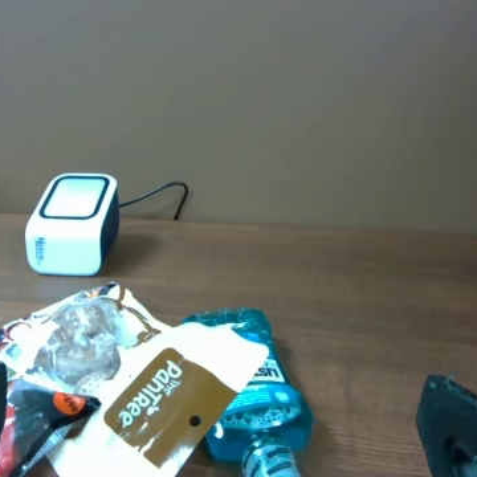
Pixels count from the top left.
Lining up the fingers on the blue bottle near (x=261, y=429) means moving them 1 inch to the right and 6 inches down.
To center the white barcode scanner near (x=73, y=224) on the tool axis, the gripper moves 6 inches to the left and 5 inches down.
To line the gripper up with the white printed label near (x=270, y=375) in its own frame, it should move 2 inches to the right and 6 inches down.
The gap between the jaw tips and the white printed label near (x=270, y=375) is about 9 inches.
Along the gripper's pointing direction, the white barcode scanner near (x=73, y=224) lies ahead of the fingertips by 15 inches.
